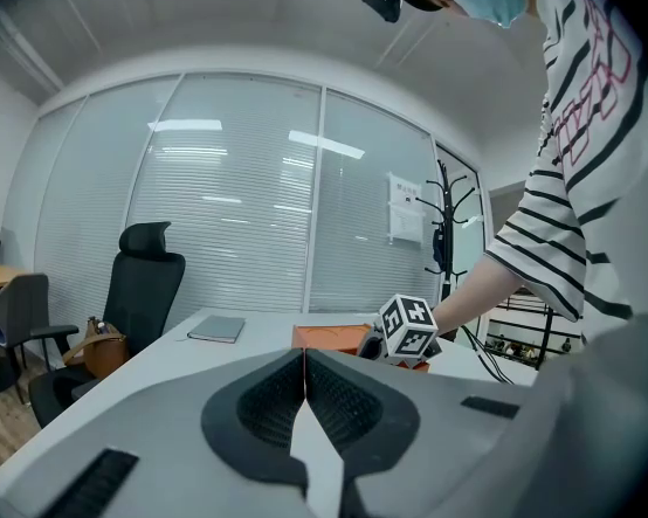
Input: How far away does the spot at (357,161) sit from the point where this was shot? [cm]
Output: 113.7 centimetres
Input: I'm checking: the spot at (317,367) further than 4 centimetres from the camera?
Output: Yes
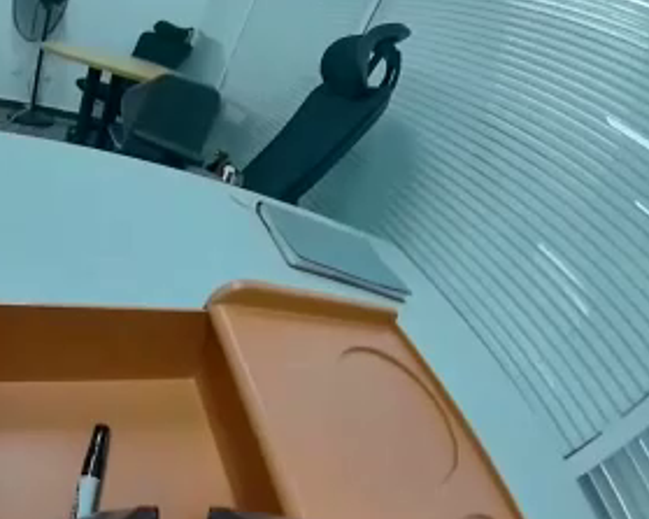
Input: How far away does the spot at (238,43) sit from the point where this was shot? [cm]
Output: 191.1 centimetres
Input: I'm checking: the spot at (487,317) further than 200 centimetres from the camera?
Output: No
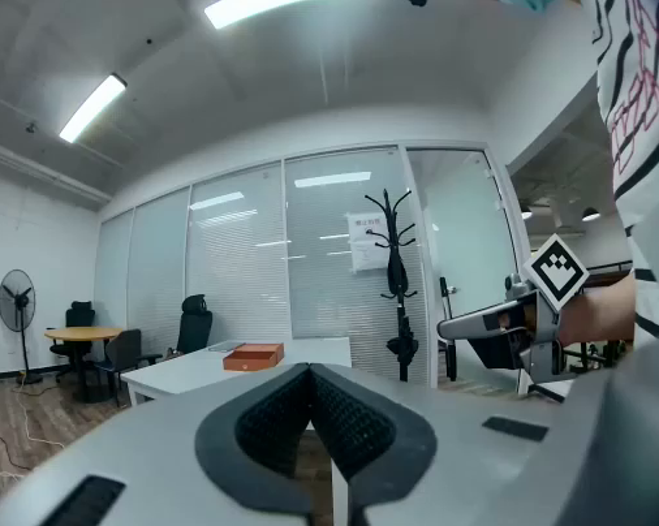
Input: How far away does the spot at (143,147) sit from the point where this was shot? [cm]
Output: 211.4 centimetres
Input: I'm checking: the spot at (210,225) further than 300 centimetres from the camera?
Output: No
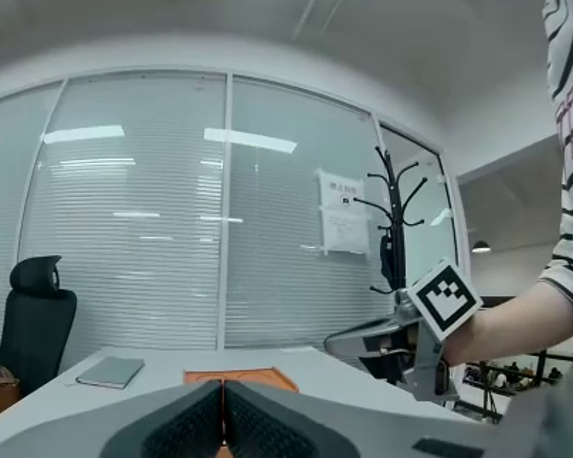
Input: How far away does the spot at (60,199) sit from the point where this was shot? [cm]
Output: 71.7 centimetres
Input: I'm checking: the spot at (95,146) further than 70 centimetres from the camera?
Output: Yes
